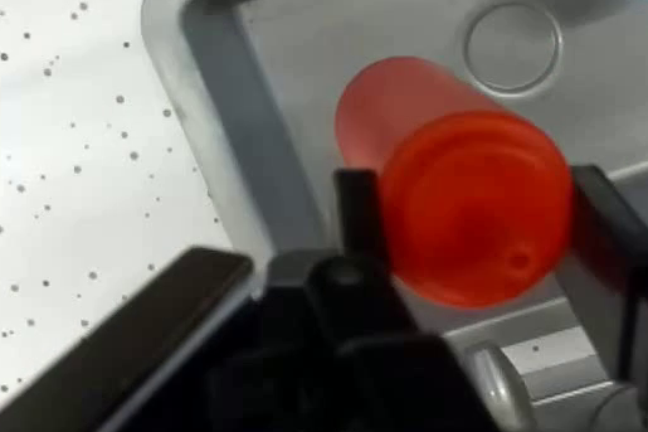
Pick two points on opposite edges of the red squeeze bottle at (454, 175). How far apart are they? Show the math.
Physical size ≈ 3.0 cm
Edges: (381, 208), (545, 136)
Size in pixels = √((545 - 381)² + (208 - 136)²) = 179 px
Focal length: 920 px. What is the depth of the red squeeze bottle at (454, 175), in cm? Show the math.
Distance from the camera = focal length × physical size / size in pixels = 920 × 3.0 / 179 = 15.4 cm
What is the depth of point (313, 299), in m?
0.12
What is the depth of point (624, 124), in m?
0.41
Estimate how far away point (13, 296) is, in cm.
37.3
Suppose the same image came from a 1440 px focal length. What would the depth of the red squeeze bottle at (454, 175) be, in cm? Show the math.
Distance from the camera = focal length × physical size / size in pixels = 1440 × 3.0 / 179 = 24.1 cm
